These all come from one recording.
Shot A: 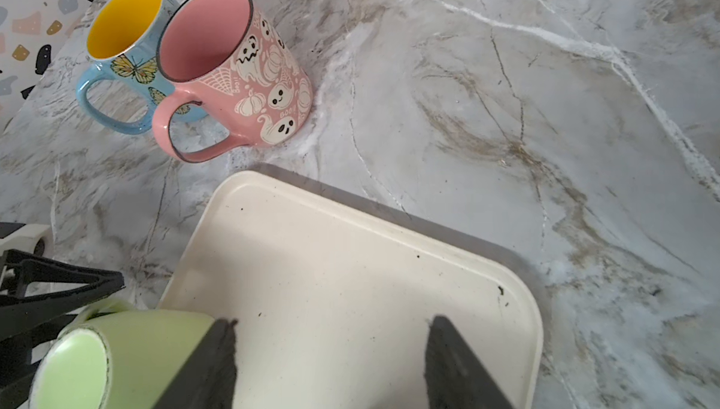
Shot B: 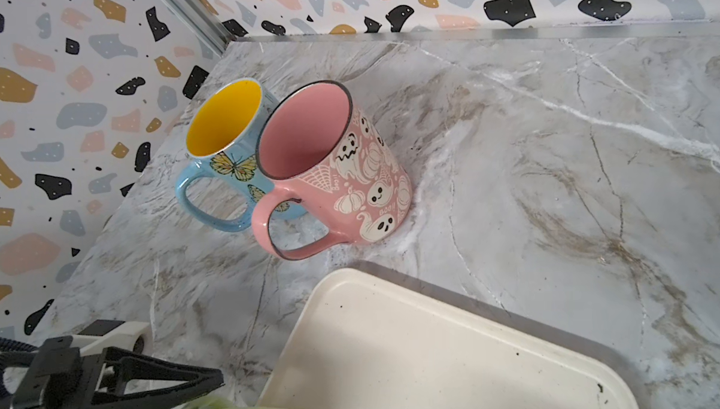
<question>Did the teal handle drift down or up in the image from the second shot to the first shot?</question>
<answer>Up</answer>
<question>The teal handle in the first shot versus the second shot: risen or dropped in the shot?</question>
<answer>Risen</answer>
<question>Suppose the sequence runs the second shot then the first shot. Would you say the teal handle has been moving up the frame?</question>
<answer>Yes</answer>
